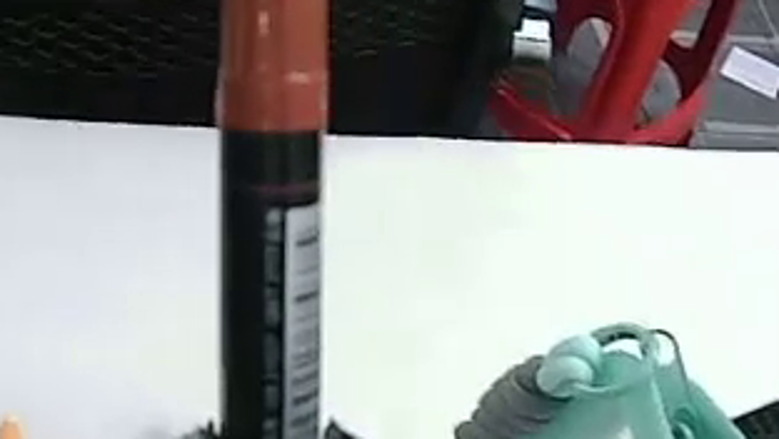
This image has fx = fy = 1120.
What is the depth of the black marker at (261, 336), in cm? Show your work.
Actual size ≈ 1.1 cm
Edge pixels: (221, 336), (321, 337)
Size in the image = √((321 - 221)² + (337 - 336)²) = 100 px
Distance from the camera = focal length · actual size / size in the image = 1120 · 1.1 / 100 = 12.3 cm
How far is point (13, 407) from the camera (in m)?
0.48
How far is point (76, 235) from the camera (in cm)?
54.3
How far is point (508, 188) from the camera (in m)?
0.58
